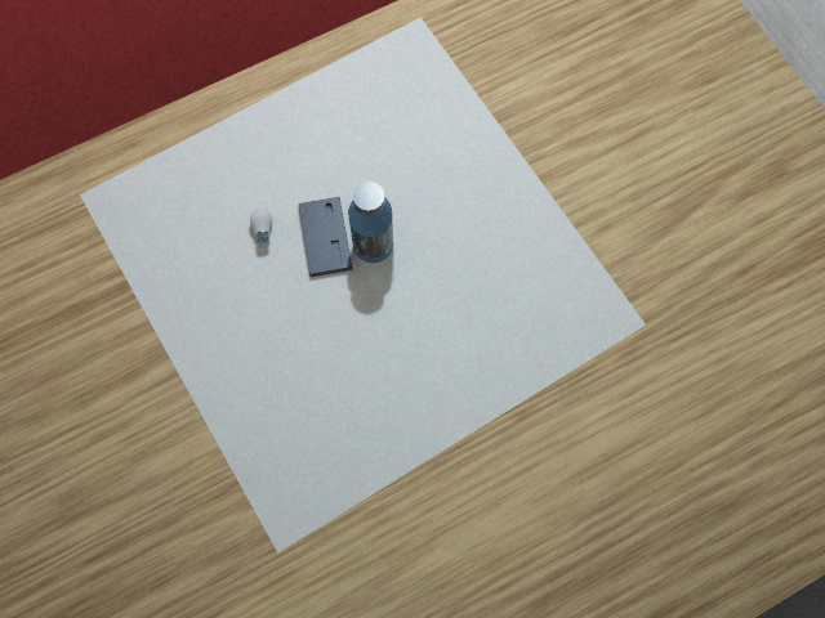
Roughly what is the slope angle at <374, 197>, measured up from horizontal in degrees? Roughly 1°.
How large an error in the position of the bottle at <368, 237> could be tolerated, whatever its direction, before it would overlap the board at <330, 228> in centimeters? Roughly 0.5 cm.
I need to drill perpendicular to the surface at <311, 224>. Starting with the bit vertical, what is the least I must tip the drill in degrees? Roughly 0°.
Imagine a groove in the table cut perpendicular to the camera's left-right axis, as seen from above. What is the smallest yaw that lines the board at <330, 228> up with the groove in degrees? Roughly 11°.
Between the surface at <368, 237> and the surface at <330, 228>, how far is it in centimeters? Roughly 8.3 cm.
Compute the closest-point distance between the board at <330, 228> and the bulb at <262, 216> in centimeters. Roughly 3.0 cm.
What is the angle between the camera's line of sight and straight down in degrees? Roughly 18°.
